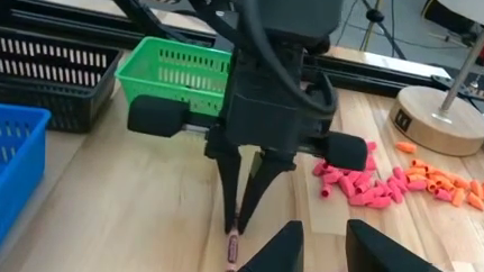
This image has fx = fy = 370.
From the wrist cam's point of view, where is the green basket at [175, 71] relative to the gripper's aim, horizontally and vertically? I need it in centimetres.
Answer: Left by 16.7 cm, up by 1.1 cm.
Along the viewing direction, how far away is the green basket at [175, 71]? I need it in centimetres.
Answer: ~47.3 cm.
